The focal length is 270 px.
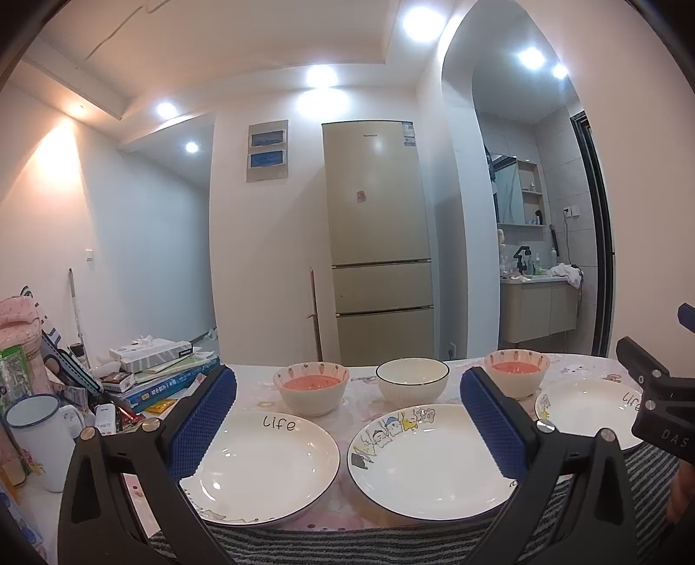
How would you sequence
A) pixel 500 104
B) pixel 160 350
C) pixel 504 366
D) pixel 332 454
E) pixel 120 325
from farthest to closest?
pixel 120 325, pixel 500 104, pixel 160 350, pixel 504 366, pixel 332 454

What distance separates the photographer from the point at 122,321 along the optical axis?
1.90 meters

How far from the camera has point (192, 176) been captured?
9.867 feet

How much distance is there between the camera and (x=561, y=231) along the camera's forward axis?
5.711ft

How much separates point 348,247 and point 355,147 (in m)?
0.55

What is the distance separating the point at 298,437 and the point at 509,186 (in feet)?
7.72

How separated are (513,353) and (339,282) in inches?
39.35

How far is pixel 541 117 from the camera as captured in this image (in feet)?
5.30

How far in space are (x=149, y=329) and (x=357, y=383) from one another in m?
2.87

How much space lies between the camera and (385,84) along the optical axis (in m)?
1.70

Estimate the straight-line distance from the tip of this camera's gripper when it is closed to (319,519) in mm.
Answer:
182

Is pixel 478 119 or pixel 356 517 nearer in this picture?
pixel 356 517

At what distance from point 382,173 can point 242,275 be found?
117.8 centimetres

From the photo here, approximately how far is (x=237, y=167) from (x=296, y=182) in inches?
19.54

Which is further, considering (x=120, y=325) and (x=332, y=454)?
(x=120, y=325)

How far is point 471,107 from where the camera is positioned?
1338 mm

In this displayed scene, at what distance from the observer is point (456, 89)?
1.31 meters

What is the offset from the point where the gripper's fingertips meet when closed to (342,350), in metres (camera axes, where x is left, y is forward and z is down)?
(0.016, 1.236, 0.277)

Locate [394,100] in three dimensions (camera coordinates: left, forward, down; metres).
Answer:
(-0.390, 1.743, -1.535)

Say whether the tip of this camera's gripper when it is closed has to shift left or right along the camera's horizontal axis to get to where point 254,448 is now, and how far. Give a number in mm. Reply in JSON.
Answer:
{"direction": "left", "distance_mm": 119}

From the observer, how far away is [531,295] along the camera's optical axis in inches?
56.53

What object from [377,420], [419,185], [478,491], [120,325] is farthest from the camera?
[120,325]

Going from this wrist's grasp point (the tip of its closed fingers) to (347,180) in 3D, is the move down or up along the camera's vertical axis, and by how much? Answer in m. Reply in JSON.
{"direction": "up", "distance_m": 0.603}

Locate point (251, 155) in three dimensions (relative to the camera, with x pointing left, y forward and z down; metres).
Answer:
(0.713, 1.746, -1.014)

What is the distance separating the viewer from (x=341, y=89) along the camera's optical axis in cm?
172.2

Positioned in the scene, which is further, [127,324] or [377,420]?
[127,324]

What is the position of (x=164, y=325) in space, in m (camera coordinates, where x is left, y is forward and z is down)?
(2.167, 2.643, 0.421)
